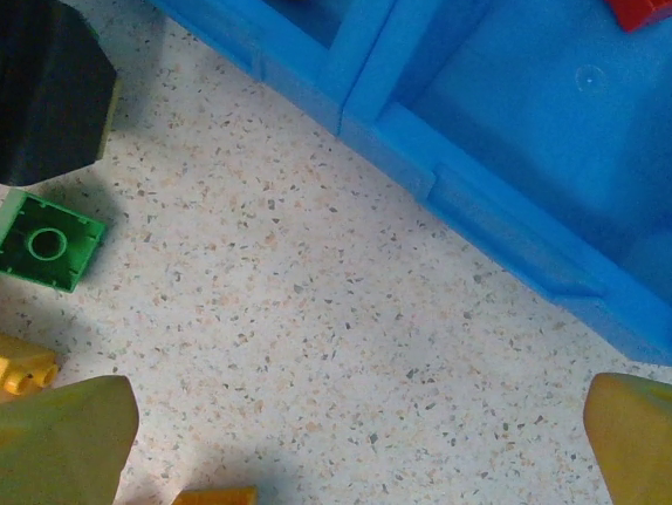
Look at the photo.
If the gripper moved a little to the right in this view, would it get closer to the yellow brick seen at (14, 367)?

no

When the gripper slides sideways to push the yellow brick seen at (14, 367), which side of the gripper leads, right or left, from the camera's view?

left

